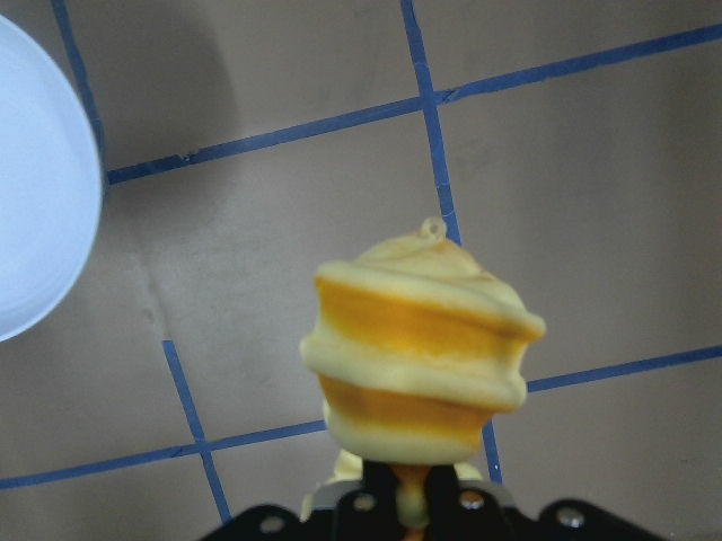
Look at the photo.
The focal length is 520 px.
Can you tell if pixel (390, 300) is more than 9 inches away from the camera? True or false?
False

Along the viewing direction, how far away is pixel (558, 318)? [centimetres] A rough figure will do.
42

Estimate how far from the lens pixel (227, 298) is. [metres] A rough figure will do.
0.42

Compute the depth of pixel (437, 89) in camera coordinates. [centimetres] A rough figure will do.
38

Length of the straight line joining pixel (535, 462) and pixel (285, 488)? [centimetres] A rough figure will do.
22

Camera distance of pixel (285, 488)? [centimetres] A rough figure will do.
47

